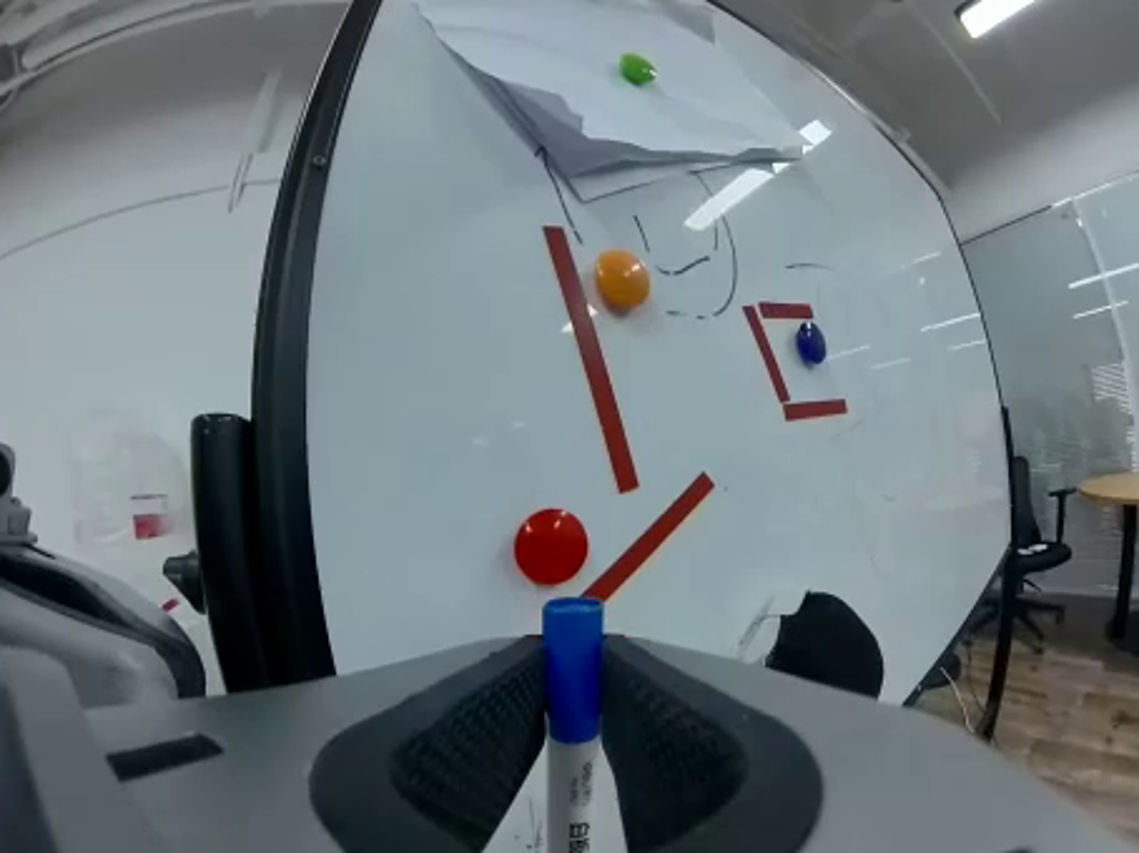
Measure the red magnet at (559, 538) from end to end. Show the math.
Actual span ≈ 3.0 cm
Endpoints: (524, 574), (579, 519)
Span in the image = √((579 - 524)² + (574 - 519)²) = 78 px
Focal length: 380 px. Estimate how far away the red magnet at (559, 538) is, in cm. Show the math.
Depth = focal length · actual span / span in the image = 380 · 3.0 / 78 = 14.6 cm
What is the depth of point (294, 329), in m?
0.119
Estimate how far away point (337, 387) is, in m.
0.125
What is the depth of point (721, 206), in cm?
22.2
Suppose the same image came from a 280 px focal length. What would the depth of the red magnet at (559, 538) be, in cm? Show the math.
Depth = focal length · actual span / span in the image = 280 · 3.0 / 78 = 10.8 cm
